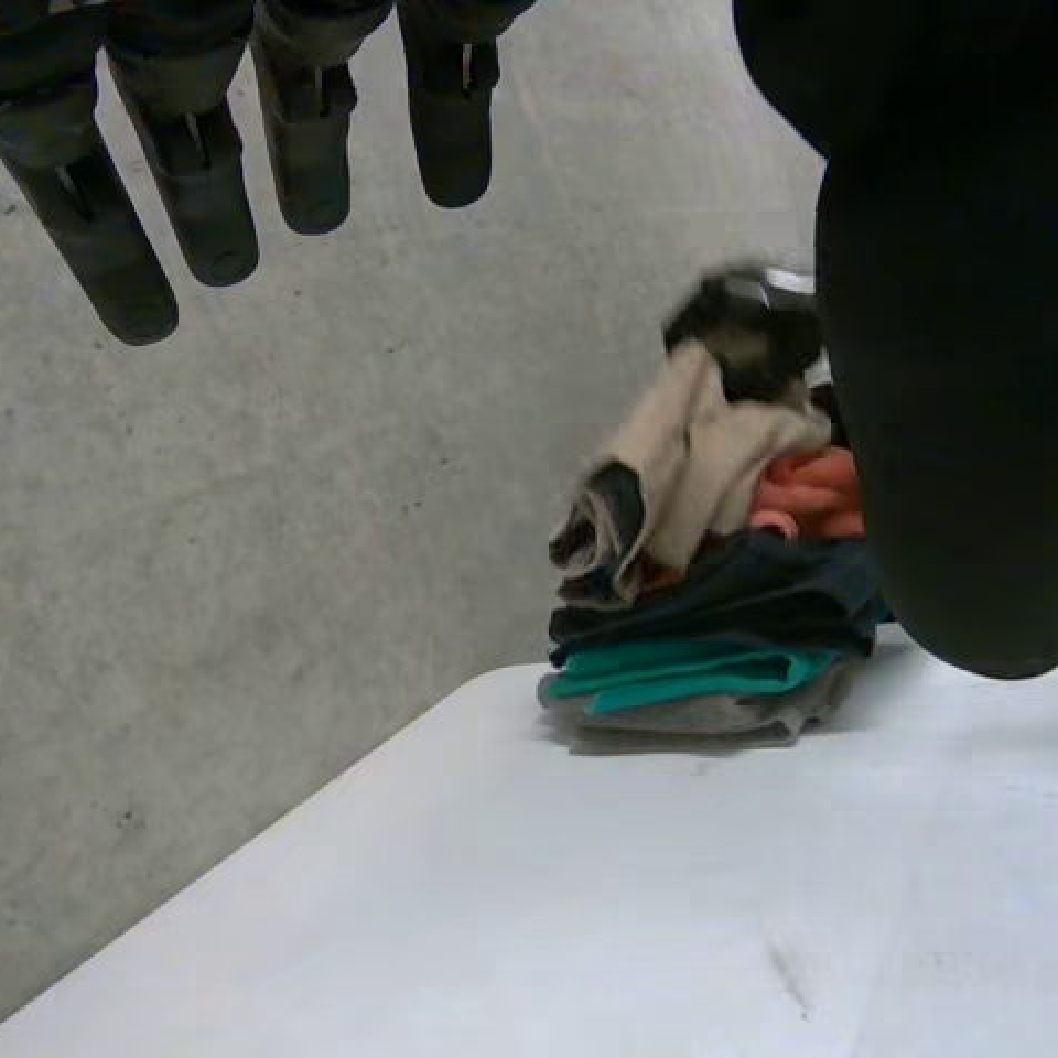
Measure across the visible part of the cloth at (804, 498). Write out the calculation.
Physical size ≈ 5.7 cm
Edge pixels: (801, 455), (807, 536)
Size in the image = sqrt((807 - 801)^2 + (536 - 455)^2) = 81 px
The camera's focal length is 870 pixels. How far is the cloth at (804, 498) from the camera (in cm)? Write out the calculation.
Distance = focal length * physical size / size in the image = 870 * 5.7 / 81 = 61.2 cm
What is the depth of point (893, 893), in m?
0.405
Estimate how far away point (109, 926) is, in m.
0.656
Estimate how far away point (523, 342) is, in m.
1.190
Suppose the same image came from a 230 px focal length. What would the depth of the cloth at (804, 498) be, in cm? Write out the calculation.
Distance = focal length * physical size / size in the image = 230 * 5.7 / 81 = 16.2 cm
